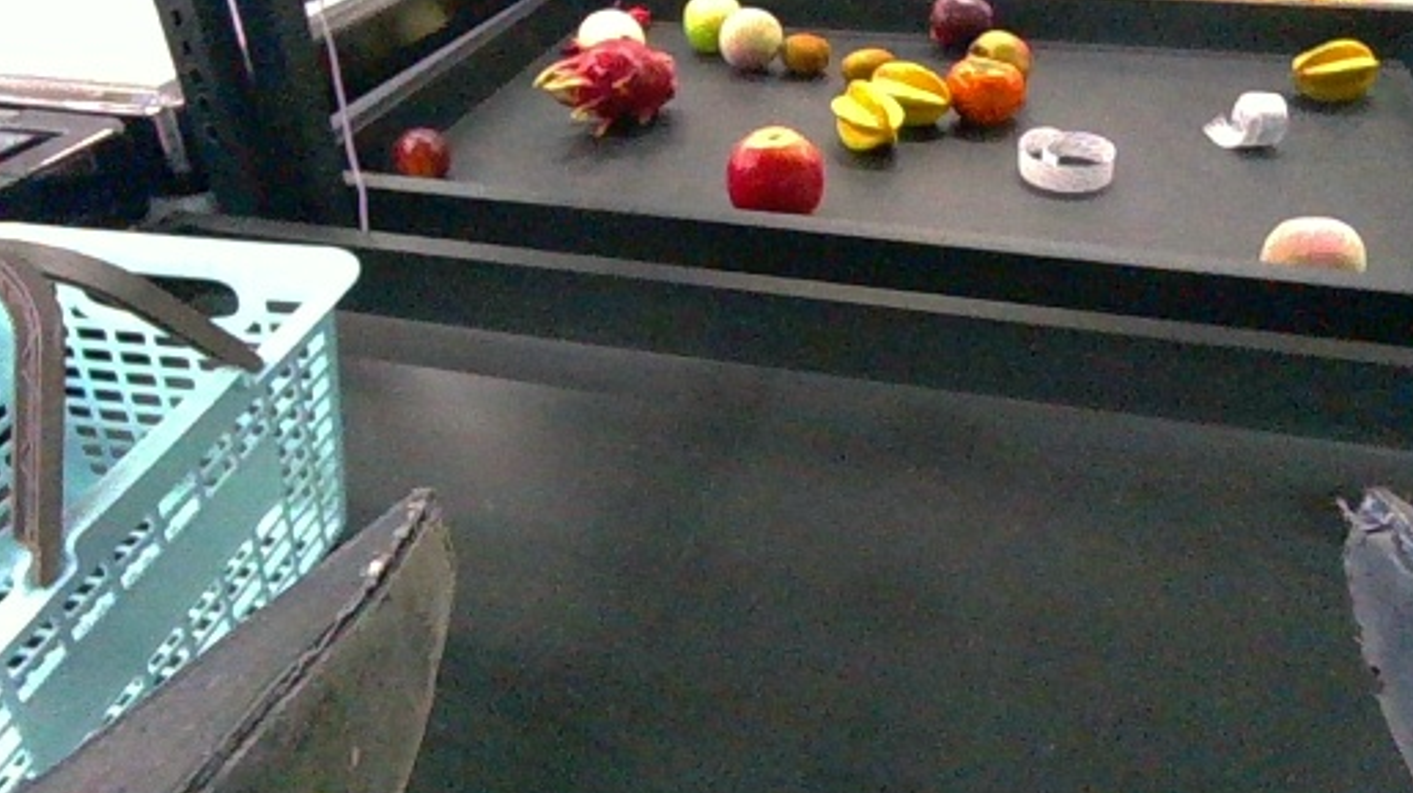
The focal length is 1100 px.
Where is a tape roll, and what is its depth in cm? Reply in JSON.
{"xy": [1054, 160], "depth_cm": 114.5}
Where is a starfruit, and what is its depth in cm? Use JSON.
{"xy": [1337, 72], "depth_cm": 128.9}
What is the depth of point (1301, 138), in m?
1.222
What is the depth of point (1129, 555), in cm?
66.6
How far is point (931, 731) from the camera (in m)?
0.571
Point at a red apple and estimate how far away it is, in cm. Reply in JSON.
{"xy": [775, 174], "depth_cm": 106.1}
